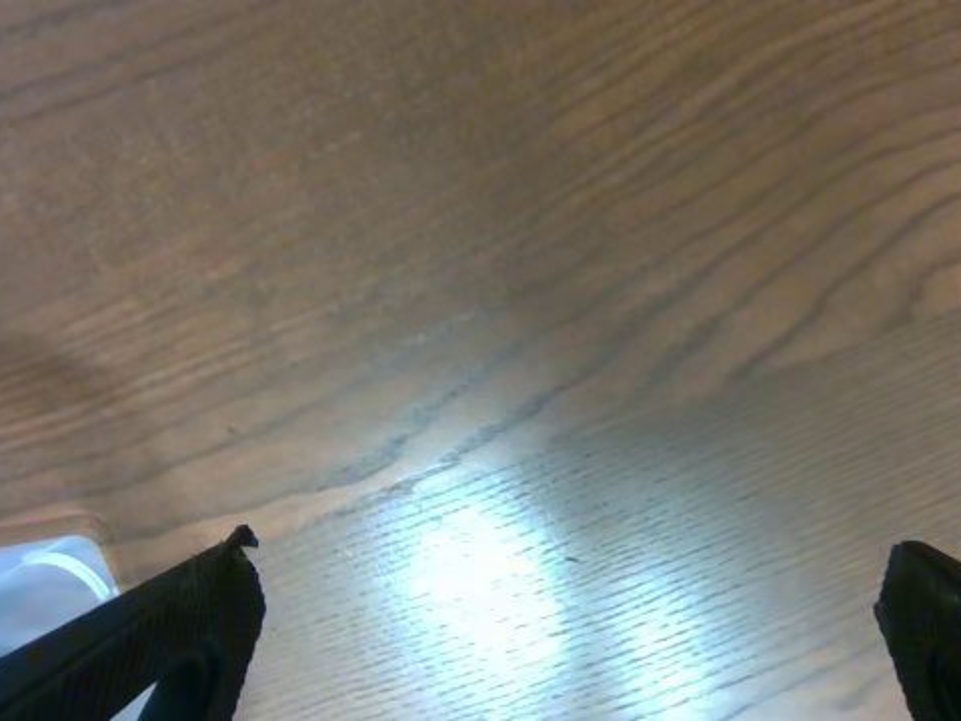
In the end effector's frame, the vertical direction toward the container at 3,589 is down.
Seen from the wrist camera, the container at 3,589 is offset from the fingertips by 26.2 centimetres to the left.
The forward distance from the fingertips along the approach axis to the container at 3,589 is 15.4 centimetres.
